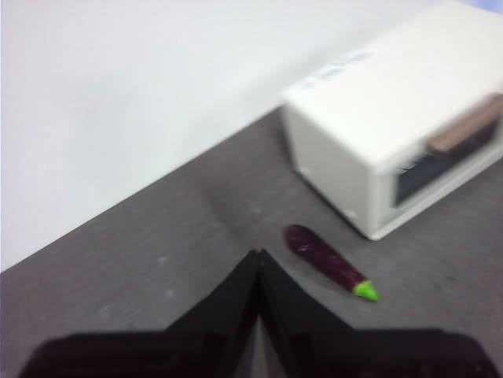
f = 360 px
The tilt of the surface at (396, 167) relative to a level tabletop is 88 degrees.
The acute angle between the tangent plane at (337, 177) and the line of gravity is 1 degree.
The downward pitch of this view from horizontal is 47 degrees.
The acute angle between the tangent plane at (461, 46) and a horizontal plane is 0 degrees.
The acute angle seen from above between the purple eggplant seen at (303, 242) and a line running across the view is 44 degrees.
